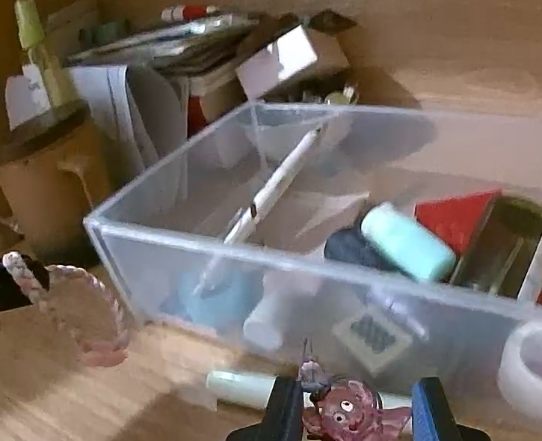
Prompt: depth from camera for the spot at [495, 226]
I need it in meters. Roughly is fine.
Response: 0.20

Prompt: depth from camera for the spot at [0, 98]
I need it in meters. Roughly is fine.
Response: 0.45

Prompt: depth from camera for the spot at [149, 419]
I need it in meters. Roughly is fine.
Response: 0.21

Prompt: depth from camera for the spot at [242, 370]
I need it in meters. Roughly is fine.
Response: 0.21

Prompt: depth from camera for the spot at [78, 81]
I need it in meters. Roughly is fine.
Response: 0.37

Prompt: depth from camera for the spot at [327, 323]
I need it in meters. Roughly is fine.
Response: 0.18

